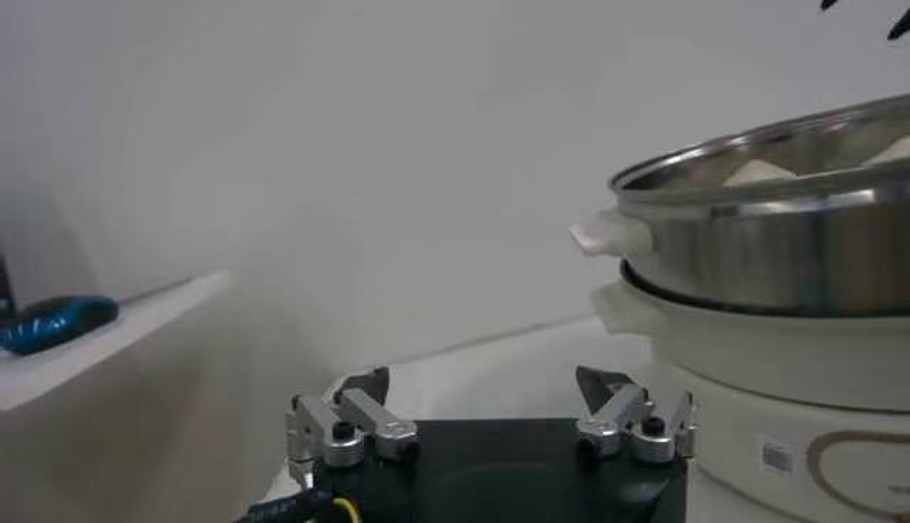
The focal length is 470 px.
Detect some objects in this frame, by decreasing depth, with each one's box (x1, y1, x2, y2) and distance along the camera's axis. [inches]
- blue computer mouse: [0, 296, 119, 355]; 15.5 in
- white food piece: [722, 159, 798, 186]; 15.4 in
- white electric cooker: [572, 97, 910, 523]; 9.6 in

